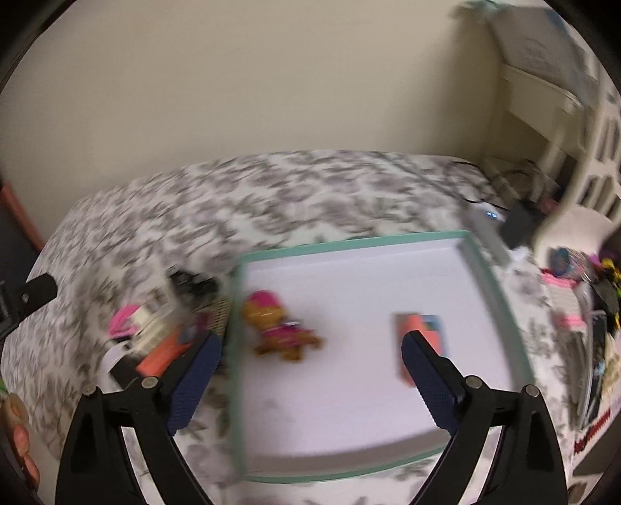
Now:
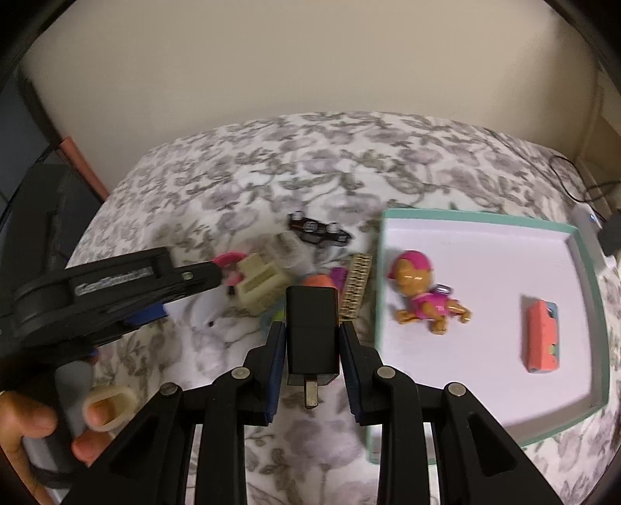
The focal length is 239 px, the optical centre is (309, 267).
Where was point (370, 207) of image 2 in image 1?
[239, 253]
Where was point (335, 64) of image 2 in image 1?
[226, 111]
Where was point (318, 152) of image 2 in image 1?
[203, 203]
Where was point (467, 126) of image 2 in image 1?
[353, 153]
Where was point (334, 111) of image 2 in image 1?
[228, 157]
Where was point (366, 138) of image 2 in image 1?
[247, 183]
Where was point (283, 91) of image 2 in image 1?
[183, 143]
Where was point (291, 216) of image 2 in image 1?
[170, 271]
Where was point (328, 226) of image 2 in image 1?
[194, 277]
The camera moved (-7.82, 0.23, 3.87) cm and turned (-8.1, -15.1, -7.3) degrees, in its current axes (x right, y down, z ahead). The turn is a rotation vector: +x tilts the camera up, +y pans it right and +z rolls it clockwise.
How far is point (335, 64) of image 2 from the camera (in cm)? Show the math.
Same point in image 1: (226, 111)
Lens distortion: too large to triangulate
Depth by eye ~ 35.3 cm
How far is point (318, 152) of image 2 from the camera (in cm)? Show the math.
Same point in image 1: (203, 203)
Lens distortion: too large to triangulate
Depth by eye ~ 35.7 cm
